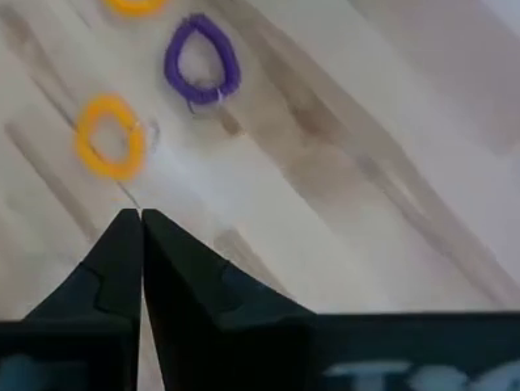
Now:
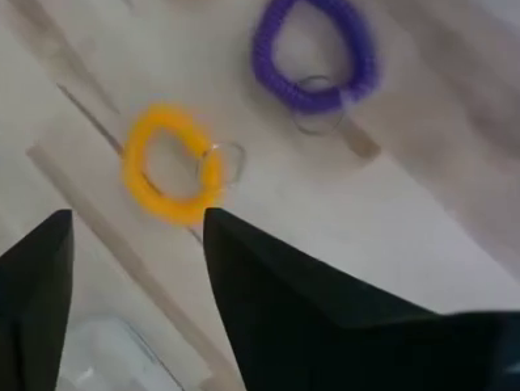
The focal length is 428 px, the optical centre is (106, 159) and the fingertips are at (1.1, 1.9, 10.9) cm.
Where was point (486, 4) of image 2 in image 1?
[298, 43]
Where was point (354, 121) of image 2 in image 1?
[226, 110]
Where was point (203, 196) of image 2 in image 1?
[131, 160]
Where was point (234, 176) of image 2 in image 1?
[152, 147]
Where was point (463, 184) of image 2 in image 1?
[287, 151]
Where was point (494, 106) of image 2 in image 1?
[303, 103]
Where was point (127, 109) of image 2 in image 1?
[81, 98]
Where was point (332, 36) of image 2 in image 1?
[213, 54]
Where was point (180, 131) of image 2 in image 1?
[117, 115]
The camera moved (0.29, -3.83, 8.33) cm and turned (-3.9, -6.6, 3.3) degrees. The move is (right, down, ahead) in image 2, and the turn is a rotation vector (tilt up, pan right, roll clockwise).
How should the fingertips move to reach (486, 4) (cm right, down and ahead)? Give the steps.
Same point in image 1: (298, 43)
Lens distortion: small
Corrected for the turn = (298, 43) rotated by (3.9, 6.6, -3.3) degrees = (357, -11)
Shift in x = 357 - 486 = -129 px
Pixels from centre = 357 - 106 = 251 px
Depth = (focal length * move right - pixels from centre * move ahead) / shift = (428 * 0.29 - 251 * 8.33) / (-129) = (124.12 - 2090.83) / (-129) = -1966.71 / (-129) = 15.2 cm
Right of the camera ≈ 13.7 cm
Down from the camera ≈ -5.6 cm
From the fingertips = (right, down, depth) - fingertips = (13.7, -5.6, 15.2) - (1.1, 1.9, 10.9) = (12.6, -7.5, 4.3) cm
Between the fingers? no
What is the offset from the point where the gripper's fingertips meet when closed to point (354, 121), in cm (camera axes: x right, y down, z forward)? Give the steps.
Same point in image 1: (226, 110)
Lens distortion: small
Corrected for the turn = (226, 110) rotated by (3.9, 6.6, -3.3) degrees = (279, 69)
Shift in x = 279 - 354 = -75 px
Pixels from centre = 279 - 106 = 173 px
Depth = (focal length * move right - pixels from centre * move ahead) / shift = (428 * 0.29 - 173 * 8.33) / (-75) = (124.12 - 1441.09) / (-75) = -1316.97 / (-75) = 17.6 cm
Right of the camera = (x - centre x) * depth / focal length = (354 - 106) * 17.6 / 428 = 10.2 cm
Down from the camera = (y - centre y) * depth / focal length = (121 - 159) * 17.6 / 428 = -1.6 cm
From the fingertips = (right, down, depth) - fingertips = (10.2, -1.6, 17.6) - (1.1, 1.9, 10.9) = (9.1, -3.5, 6.7) cm
Between the fingers? no
